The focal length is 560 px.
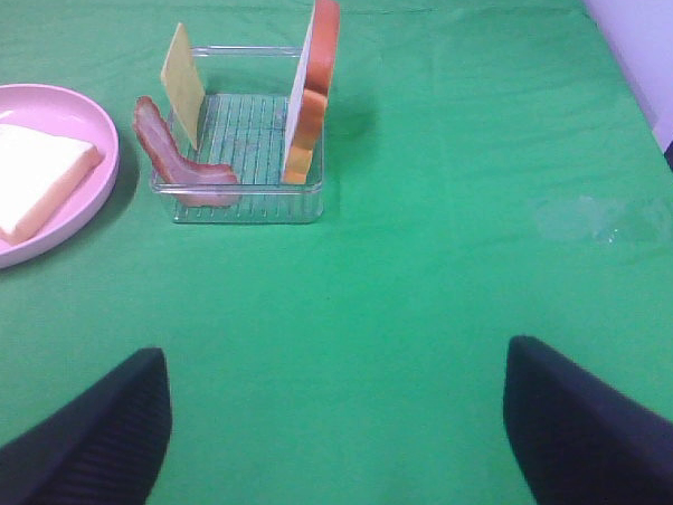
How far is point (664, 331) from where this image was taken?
1.317 feet

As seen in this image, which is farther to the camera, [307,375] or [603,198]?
[603,198]

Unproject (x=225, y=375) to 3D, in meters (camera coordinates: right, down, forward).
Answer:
(-0.074, 0.082, 0.374)

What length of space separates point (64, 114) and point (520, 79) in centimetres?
45.0

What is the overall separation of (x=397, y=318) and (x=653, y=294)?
19.2 centimetres

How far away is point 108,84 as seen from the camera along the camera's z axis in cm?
55.7

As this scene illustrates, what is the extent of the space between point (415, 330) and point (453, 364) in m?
0.035

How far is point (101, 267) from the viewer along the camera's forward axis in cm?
42.4

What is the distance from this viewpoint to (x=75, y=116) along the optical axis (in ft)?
1.689

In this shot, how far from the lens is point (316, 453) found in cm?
34.5

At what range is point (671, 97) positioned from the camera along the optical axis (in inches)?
21.36

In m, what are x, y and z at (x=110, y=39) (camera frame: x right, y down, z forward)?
(-0.246, -0.231, 0.603)

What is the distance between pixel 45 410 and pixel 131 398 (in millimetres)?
307

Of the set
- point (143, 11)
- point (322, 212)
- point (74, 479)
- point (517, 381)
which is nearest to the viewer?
point (74, 479)

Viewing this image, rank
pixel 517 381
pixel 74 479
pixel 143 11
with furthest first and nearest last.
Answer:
pixel 143 11
pixel 517 381
pixel 74 479

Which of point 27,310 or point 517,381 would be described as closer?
point 517,381

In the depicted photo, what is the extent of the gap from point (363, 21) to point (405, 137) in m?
0.199

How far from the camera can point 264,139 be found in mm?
516

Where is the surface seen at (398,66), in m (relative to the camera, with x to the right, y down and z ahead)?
(0.066, -0.197, 0.588)

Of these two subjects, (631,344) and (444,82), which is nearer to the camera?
(631,344)

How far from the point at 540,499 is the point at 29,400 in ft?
1.139

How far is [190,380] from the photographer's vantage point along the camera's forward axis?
1.216 ft

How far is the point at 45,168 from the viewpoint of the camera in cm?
45.4
